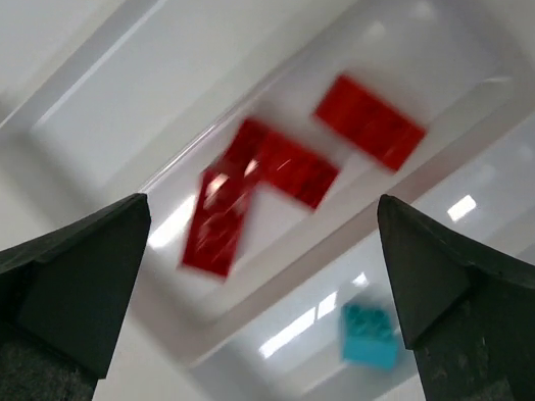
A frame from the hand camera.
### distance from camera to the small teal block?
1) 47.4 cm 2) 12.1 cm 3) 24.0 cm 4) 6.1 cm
3)

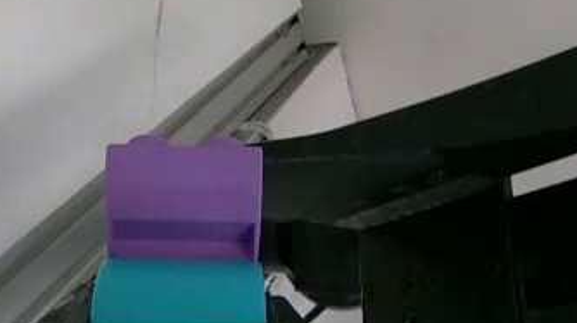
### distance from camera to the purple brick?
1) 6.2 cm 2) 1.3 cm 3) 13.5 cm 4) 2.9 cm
3)

